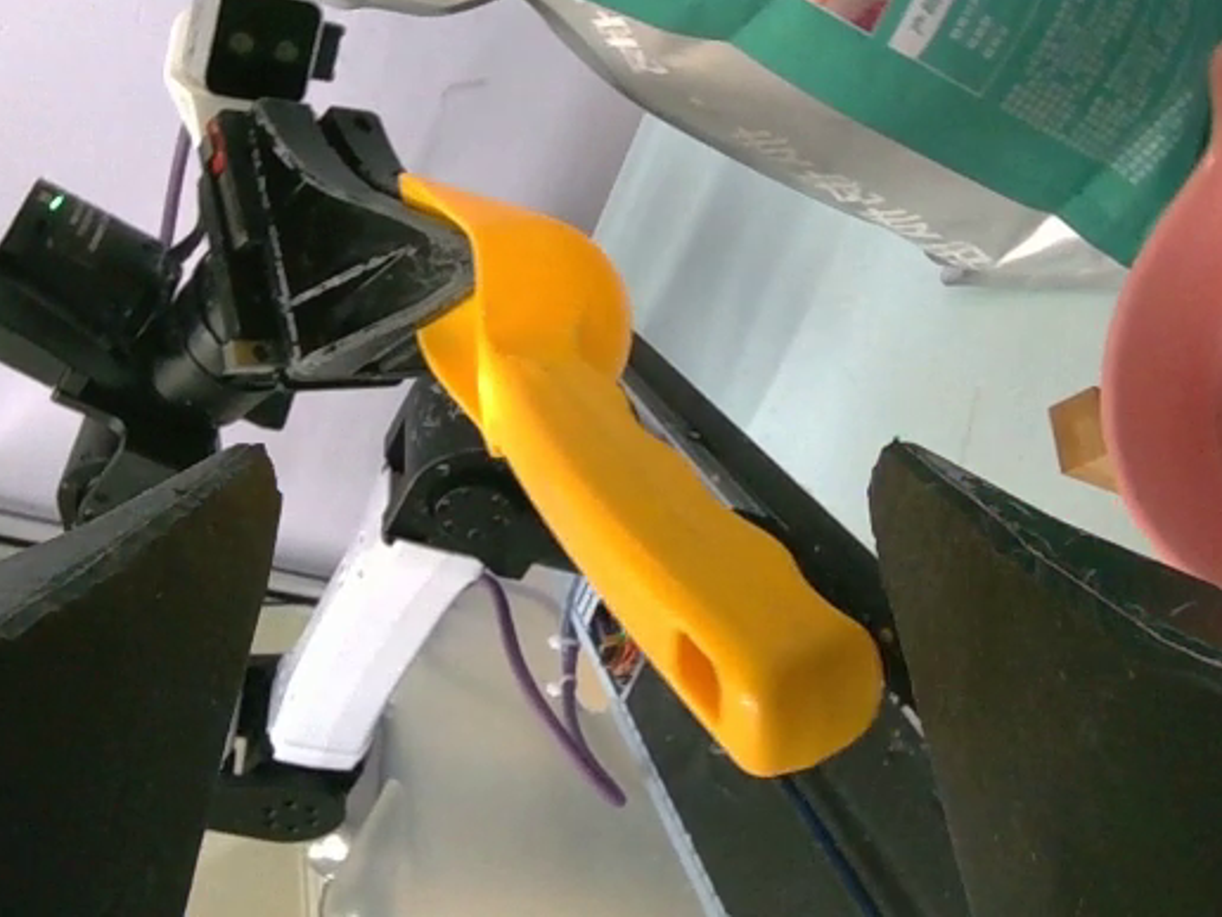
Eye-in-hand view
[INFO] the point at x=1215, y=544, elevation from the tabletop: 4.3 centimeters
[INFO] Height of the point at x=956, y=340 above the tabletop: 0.0 centimeters
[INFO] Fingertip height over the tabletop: 20.4 centimeters
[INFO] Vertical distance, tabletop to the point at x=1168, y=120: 3.3 centimeters
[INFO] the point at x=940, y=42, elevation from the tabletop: 11.7 centimeters
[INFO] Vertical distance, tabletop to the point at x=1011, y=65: 9.4 centimeters
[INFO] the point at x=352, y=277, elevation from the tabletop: 21.3 centimeters
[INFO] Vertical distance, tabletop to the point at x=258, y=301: 23.6 centimeters
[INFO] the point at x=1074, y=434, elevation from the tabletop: 4.5 centimeters
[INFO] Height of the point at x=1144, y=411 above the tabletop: 4.8 centimeters
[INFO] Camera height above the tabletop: 26.5 centimeters
